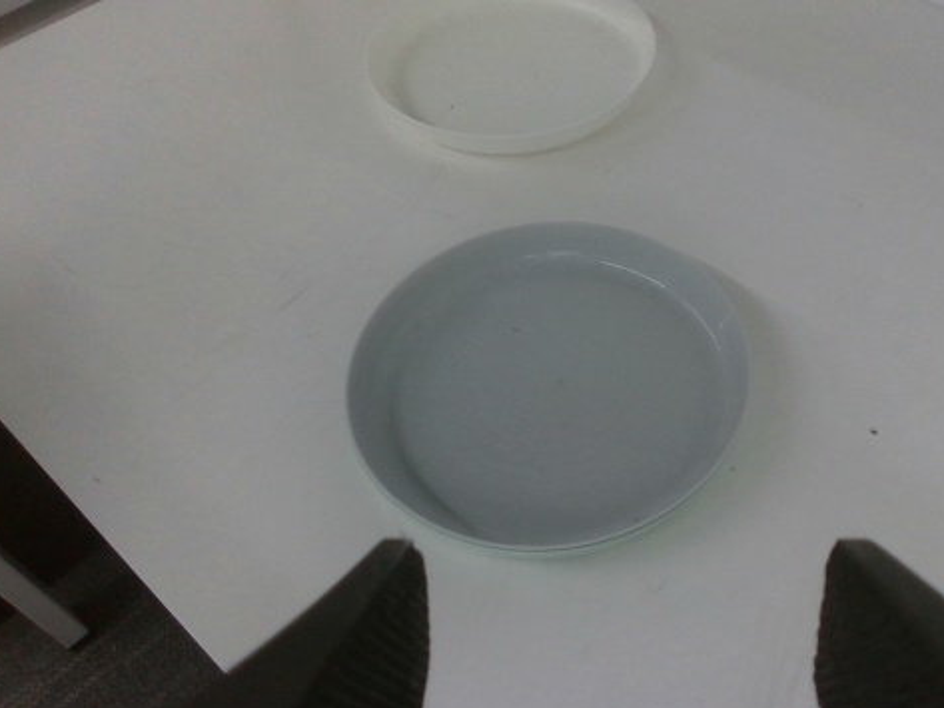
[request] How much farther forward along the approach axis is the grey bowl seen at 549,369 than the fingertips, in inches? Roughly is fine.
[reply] 12 in
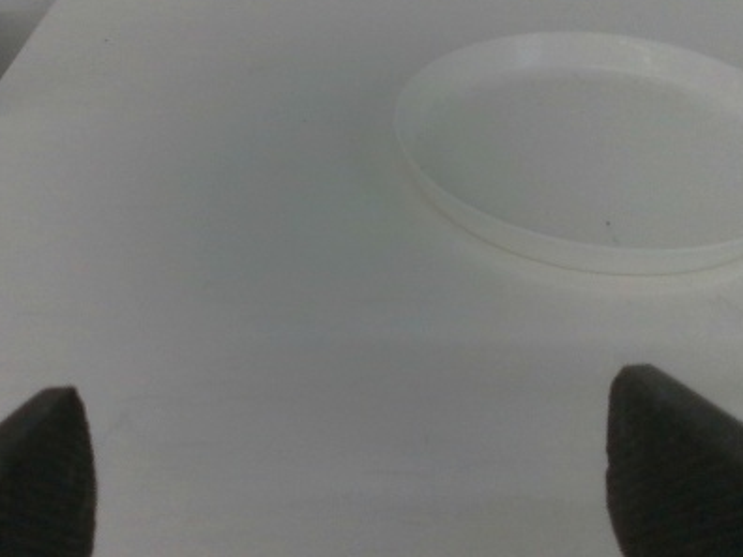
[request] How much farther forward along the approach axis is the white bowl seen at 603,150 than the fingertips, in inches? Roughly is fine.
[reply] 11 in
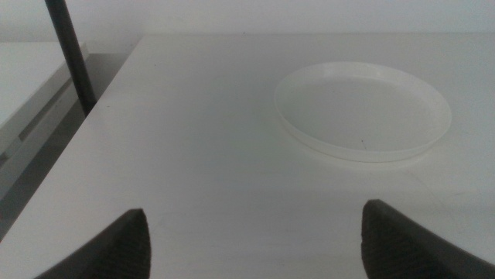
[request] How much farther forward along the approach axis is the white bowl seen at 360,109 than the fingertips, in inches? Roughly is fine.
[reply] 11 in
